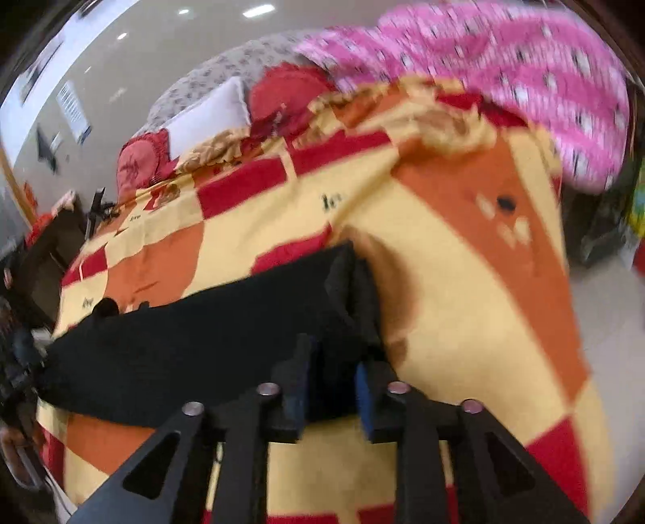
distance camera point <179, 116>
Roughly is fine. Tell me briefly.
Close to 27 inches.
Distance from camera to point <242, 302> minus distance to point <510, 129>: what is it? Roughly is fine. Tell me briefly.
-5 inches, approximately.
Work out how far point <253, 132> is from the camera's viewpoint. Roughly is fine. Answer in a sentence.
It's roughly 27 inches from the lens.
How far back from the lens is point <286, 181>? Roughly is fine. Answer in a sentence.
I'd estimate 11 inches.
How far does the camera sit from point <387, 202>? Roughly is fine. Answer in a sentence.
Its depth is about 9 inches.
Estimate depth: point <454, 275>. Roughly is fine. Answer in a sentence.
The depth is 6 inches.
